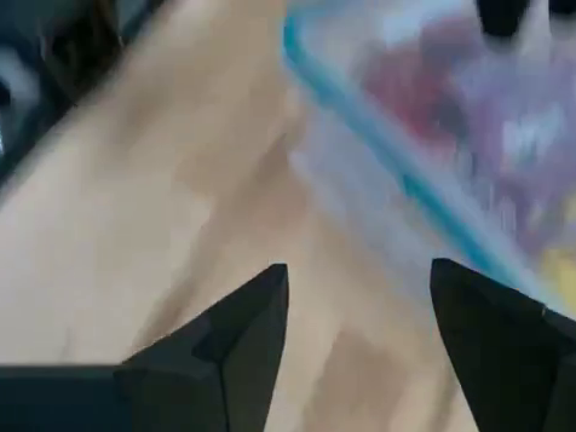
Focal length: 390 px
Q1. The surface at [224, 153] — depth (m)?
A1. 0.231 m

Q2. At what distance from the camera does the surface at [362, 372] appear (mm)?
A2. 200 mm

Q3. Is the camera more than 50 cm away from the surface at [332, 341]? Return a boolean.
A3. false

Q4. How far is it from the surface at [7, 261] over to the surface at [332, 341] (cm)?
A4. 16.3 cm

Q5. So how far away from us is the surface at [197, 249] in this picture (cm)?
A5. 21.2 cm

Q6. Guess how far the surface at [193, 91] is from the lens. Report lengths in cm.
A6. 24.1 cm

